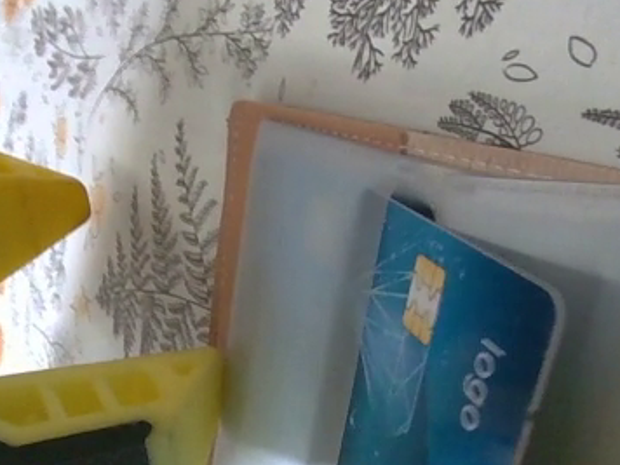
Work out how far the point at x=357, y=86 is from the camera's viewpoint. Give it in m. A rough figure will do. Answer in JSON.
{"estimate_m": 0.14}

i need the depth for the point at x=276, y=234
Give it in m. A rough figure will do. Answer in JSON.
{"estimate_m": 0.15}

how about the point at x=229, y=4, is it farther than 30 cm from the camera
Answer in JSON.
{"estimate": false}

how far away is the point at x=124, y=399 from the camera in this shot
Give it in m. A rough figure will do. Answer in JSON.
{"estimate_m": 0.13}

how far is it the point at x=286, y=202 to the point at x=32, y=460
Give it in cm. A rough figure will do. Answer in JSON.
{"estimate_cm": 7}

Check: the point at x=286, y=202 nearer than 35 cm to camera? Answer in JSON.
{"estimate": true}

